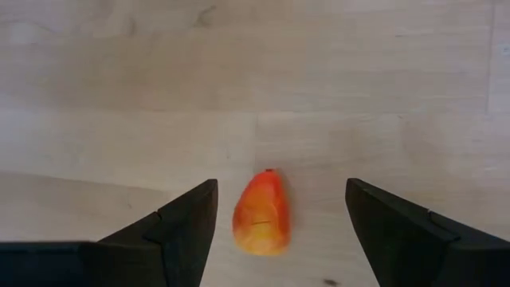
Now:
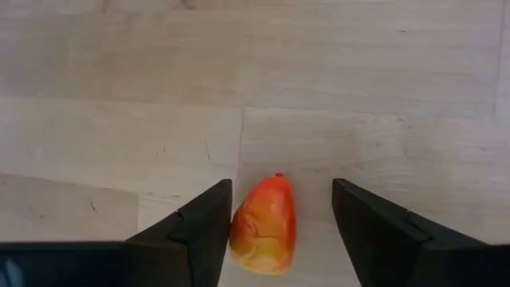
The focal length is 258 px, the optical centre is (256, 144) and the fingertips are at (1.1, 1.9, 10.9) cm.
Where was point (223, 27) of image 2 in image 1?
[235, 41]
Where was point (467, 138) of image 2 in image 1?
[462, 132]
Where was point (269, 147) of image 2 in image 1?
[280, 147]
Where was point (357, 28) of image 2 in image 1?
[356, 36]
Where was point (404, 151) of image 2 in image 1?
[403, 146]
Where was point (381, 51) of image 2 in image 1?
[379, 56]
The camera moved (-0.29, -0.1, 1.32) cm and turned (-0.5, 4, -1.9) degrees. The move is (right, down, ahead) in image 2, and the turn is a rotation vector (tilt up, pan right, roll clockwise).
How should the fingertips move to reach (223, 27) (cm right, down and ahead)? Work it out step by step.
Match in image 1: (235, 41)
Lens distortion: small
Without the rotation = (235, 41) rotated by (0.5, -4, 1.9) degrees = (220, 37)
Parallax in y = 37 - 27 = 10 px
Pixels from centre = 37 - 144 = -107 px
Depth = (focal length * move down - pixels from centre * move ahead) / parallax = (258 * (-0.1) - (-107) * 1.32) / 10 = (-25.8 - (-141.24)) / 10 = 115.44 / 10 = 11.5 cm
Right of the camera = (x - centre x) * depth / focal length = (223 - 256) * 11.5 / 258 = -1.5 cm
Down from the camera = (y - centre y) * depth / focal length = (27 - 144) * 11.5 / 258 = -5.2 cm
Offset = (right, down, depth) - fingertips = (-1.5, -5.2, 11.5) - (1.1, 1.9, 10.9) = (-2.6, -7.1, 0.6) cm
Between the fingers? no
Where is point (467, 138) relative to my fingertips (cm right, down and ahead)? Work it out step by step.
Match in image 1: (462, 132)
Lens distortion: small
Without the rotation = (462, 132) rotated by (0.5, -4, 1.9) degrees = (434, 137)
Parallax in x = 434 - 467 = -33 px
Pixels from centre = 434 - 256 = 178 px
Depth = (focal length * move right - pixels from centre * move ahead) / parallax = (258 * (-0.29) - 178 * 1.32) / (-33) = (-74.82 - 234.96) / (-33) = -309.78 / (-33) = 9.4 cm
Right of the camera = (x - centre x) * depth / focal length = (467 - 256) * 9.4 / 258 = 7.7 cm
Down from the camera = (y - centre y) * depth / focal length = (138 - 144) * 9.4 / 258 = -0.2 cm
Offset = (right, down, depth) - fingertips = (7.7, -0.2, 9.4) - (1.1, 1.9, 10.9) = (6.6, -2.1, -1.5) cm
Between the fingers? no
